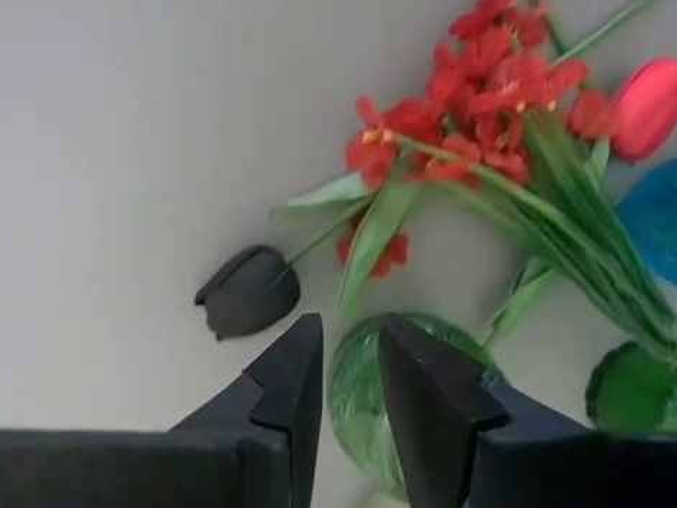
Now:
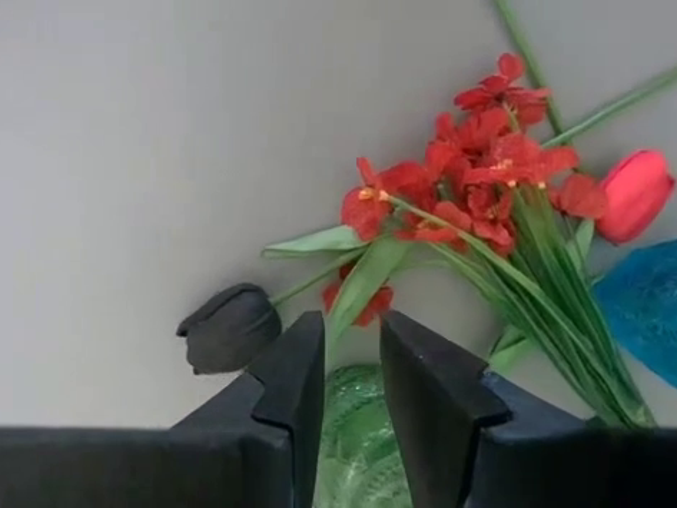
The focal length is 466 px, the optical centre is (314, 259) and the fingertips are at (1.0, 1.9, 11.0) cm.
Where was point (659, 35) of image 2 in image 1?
out of view
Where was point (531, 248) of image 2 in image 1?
[547, 173]
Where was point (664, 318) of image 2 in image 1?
out of view
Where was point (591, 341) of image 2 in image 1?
[618, 261]
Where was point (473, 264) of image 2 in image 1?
[487, 197]
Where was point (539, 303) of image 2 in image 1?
[560, 229]
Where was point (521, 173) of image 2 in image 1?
[529, 96]
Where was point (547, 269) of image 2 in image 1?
[565, 194]
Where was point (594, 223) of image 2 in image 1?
[610, 141]
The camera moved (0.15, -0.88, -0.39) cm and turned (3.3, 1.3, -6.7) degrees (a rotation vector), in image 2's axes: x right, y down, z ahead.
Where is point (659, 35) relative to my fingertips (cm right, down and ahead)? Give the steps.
Same point in image 1: out of view, so can't triangulate
Estimated depth ≈ 24.5 cm
Right of the camera ≈ 18.4 cm
Down from the camera ≈ -12.0 cm
From the fingertips = (right, down, depth) − fingertips = (18.4, -12.0, 24.5) − (1.0, 1.9, 11.0) = (17.4, -13.9, 13.5) cm
Between the fingers? no
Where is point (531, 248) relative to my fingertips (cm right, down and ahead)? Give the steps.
Same point in image 1: (547, 173)
Lens distortion: small
Corrected for the turn = (547, 173) rotated by (-3.3, -1.3, 6.7) degrees = (539, 228)
Disparity in y = 228 − 248 = -20 px
Pixels from centre = 228 − 259 = -31 px
Depth = (focal length × move down − pixels from centre × move ahead) ÷ disparity = (466 × (-0.88) − (-31) × (-0.39)) ÷ (-20) = (-410.08 − 12.09) ÷ (-20) = -422.17 ÷ (-20) = 21.1 cm
Right of the camera = (x − centre x) × depth ÷ focal length = (531 − 314) × 21.1 ÷ 466 = 9.8 cm
Down from the camera = (y − centre y) × depth ÷ focal length = (248 − 259) × 21.1 ÷ 466 = -0.5 cm
From the fingertips = (right, down, depth) − fingertips = (9.8, -0.5, 21.1) − (1.0, 1.9, 11.0) = (8.8, -2.4, 10.1) cm
Between the fingers? no
